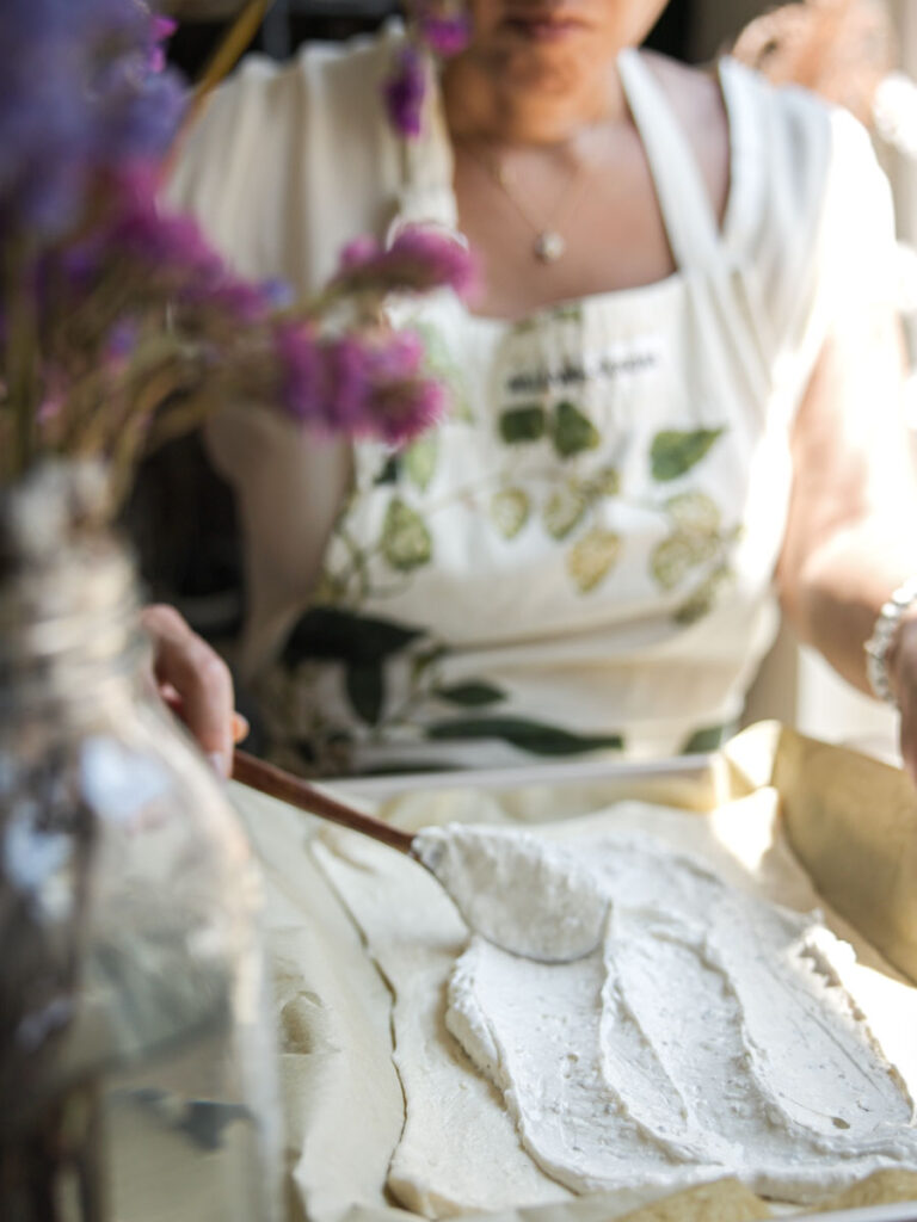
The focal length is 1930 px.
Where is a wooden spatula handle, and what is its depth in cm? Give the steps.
Position in the image: (313, 800)
Endpoints: (233, 761), (410, 846)
Size in the image = √((410 - 233)² + (846 - 761)²) = 196 px
Physical size ≈ 10.0 cm
Depth = focal length × physical size / size in the image = 1930 × 10.0 / 196 = 98.5 cm
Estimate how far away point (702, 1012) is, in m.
0.906
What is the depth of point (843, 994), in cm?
91.4
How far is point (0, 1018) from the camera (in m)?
0.670
